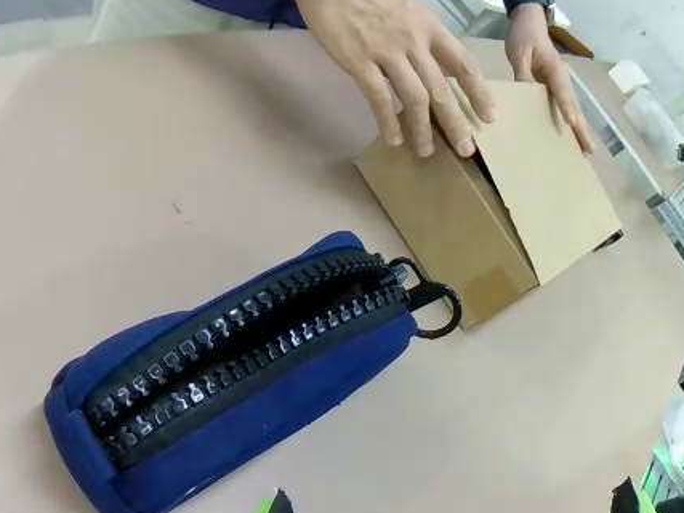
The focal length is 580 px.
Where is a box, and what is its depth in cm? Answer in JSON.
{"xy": [495, 222], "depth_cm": 44.1}
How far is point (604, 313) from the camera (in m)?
0.69
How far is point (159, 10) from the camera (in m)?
0.52
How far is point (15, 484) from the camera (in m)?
0.23
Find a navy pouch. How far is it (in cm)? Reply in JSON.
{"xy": [185, 395], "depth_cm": 22.6}
